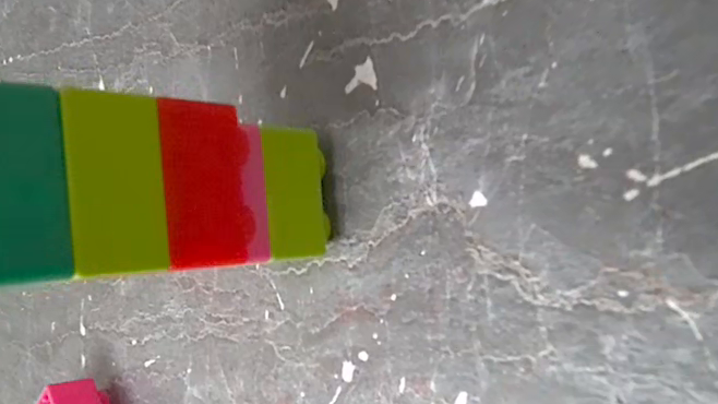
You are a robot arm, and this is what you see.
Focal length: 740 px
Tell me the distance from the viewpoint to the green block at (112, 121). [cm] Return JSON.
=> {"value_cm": 14.1}
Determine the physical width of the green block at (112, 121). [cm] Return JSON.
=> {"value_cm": 1.8}
